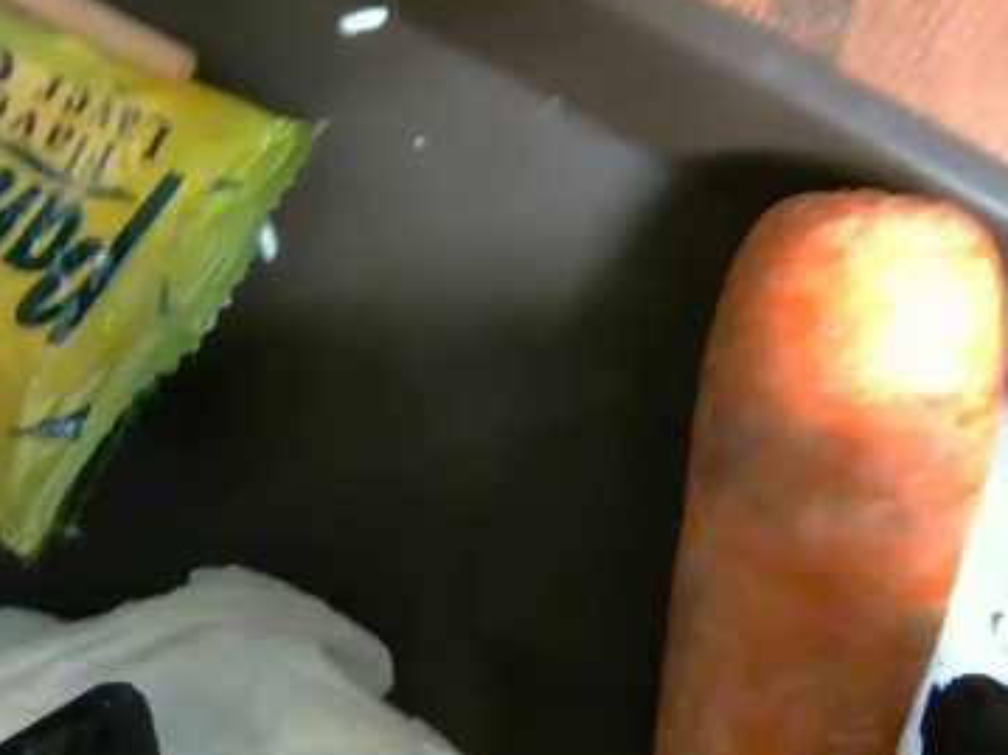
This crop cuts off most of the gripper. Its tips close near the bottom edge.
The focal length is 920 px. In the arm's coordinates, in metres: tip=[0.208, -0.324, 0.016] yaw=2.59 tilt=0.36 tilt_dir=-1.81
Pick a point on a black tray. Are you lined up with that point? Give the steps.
Black tray: pixel (408, 444)
Where the gripper would land: (554, 650)
Gap right in the picture ≈ -0.018 m
Gap up in the picture ≈ 0.026 m
Picture right, in the arm's axes = (cos(yaw), sin(yaw)) = (cos(2.59), sin(2.59)) = (-0.852, 0.524)
Picture up, in the arm's axes = (-sin(yaw), cos(yaw)) = (-0.524, -0.852)
Move = gap right × picture right + gap up × picture up = -0.018 × (-0.852, 0.524) + 0.026 × (-0.524, -0.852) = (0.002, -0.032) m
Target = tip + move = (0.208, -0.324) + (0.002, -0.032) = (0.210, -0.356) m
Distance to move = √(0.002² + (-0.032)²) = 0.032 m
Lined up (within 0.02 m)? 0.032 ≥ 0.02, so no
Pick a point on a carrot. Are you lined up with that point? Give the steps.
Carrot: pixel (852, 391)
Where the gripper would land: (554, 650)
Gap right in the picture ≈ 0.030 m
Gap up in the picture ≈ 0.037 m
Picture right, in the arm's axes = (cos(yaw), sin(yaw)) = (cos(2.59), sin(2.59)) = (-0.852, 0.524)
Picture up, in the arm's axes = (-sin(yaw), cos(yaw)) = (-0.524, -0.852)
Move = gap right × picture right + gap up × picture up = 0.030 × (-0.852, 0.524) + 0.037 × (-0.524, -0.852) = (-0.045, -0.016) m
Target = tip + move = (0.208, -0.324) + (-0.045, -0.016) = (0.163, -0.340) m
Distance to move = √((-0.045)² + (-0.016)²) = 0.048 m
Lined up (within 0.02 m)? 0.048 ≥ 0.02, so no
